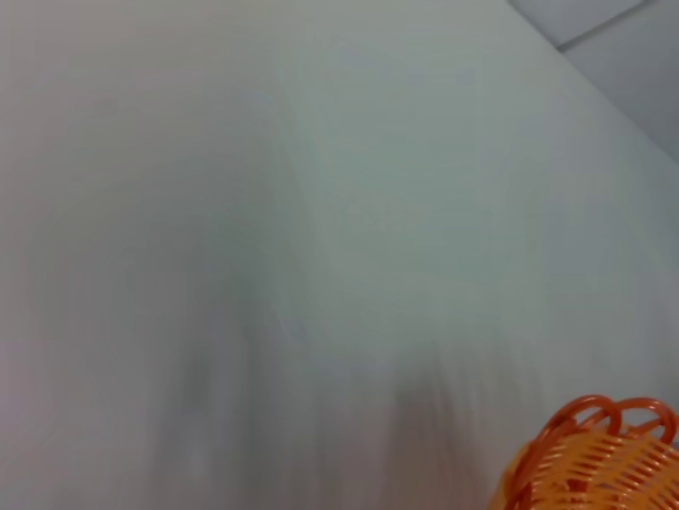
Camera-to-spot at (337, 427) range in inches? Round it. 8 inches.
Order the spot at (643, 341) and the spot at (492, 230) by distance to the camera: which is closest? The spot at (492, 230).
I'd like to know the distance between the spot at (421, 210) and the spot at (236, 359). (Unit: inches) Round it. 5 inches.
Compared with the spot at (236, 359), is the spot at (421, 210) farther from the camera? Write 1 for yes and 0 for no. 1
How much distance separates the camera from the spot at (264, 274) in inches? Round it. 8 inches.
